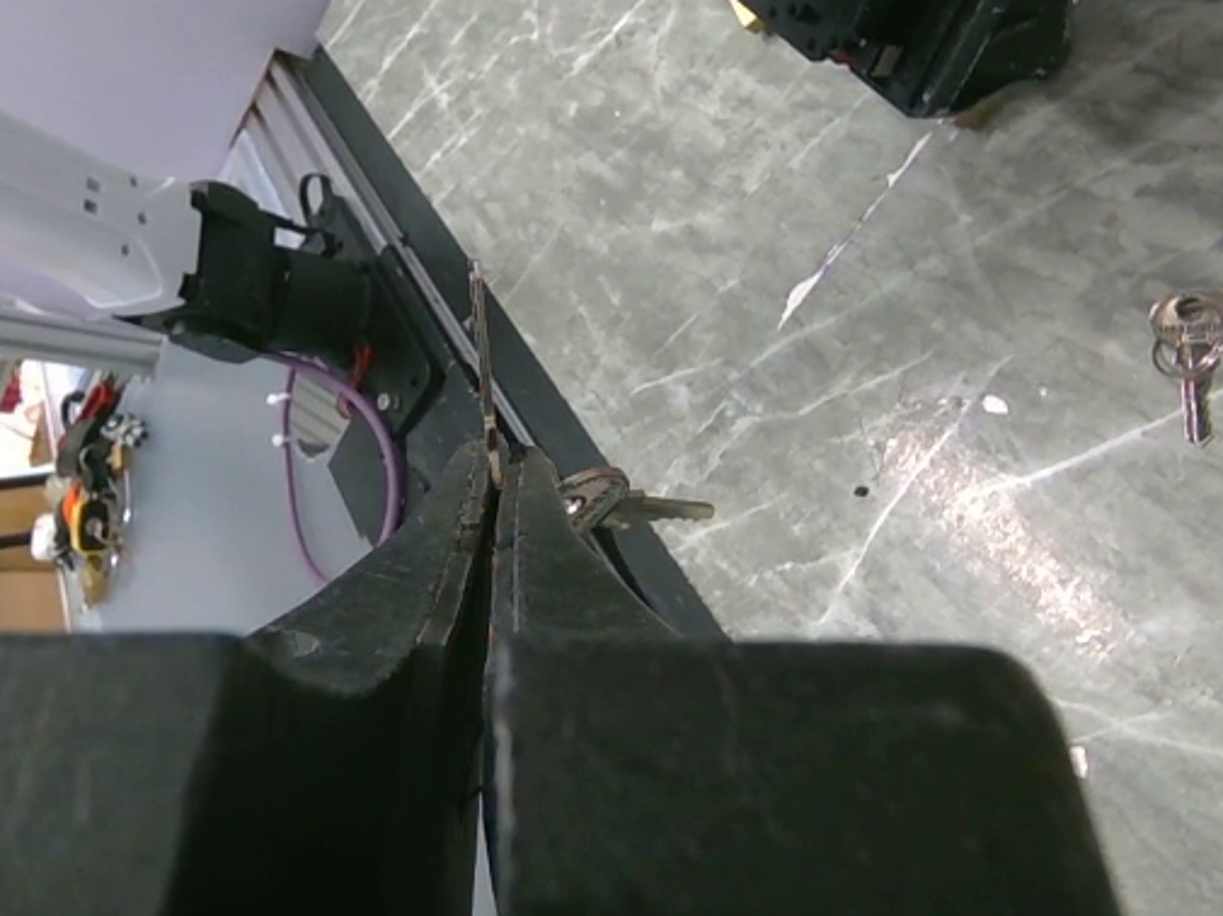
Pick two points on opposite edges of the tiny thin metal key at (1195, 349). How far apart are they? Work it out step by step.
Actual size ≈ 4.3 cm
Endpoints: (1195, 292), (1195, 444)
Size in pixels = 444 - 292 = 152 px
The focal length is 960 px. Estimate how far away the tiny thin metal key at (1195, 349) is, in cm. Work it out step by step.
Distance = focal length × actual size / size in pixels = 960 × 4.3 / 152 = 27.2 cm
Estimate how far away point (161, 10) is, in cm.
72.1
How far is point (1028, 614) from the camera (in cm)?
28.9
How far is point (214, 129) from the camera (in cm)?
80.6
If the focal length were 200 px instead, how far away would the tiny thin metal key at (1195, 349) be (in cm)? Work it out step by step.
Distance = focal length × actual size / size in pixels = 200 × 4.3 / 152 = 5.7 cm
